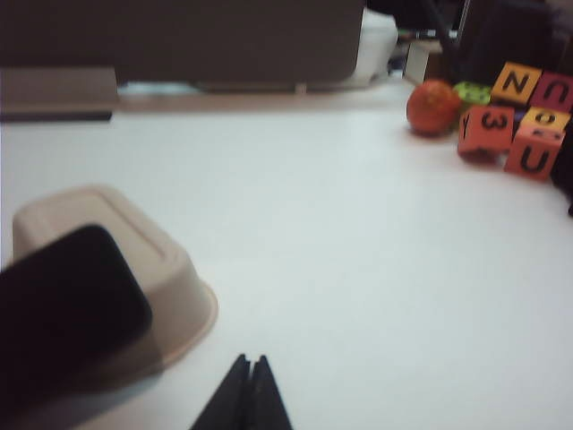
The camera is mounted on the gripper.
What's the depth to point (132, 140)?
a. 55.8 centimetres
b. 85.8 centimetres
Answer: a.
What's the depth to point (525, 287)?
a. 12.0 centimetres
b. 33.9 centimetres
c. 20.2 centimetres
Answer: b.
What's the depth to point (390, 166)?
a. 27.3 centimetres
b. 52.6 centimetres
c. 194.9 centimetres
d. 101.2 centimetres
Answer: b.
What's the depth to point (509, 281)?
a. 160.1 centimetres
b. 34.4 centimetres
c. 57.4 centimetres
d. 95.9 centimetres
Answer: b.
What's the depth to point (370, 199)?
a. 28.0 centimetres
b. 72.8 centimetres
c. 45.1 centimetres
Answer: c.
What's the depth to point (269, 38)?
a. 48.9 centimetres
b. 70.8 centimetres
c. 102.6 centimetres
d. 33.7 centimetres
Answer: b.
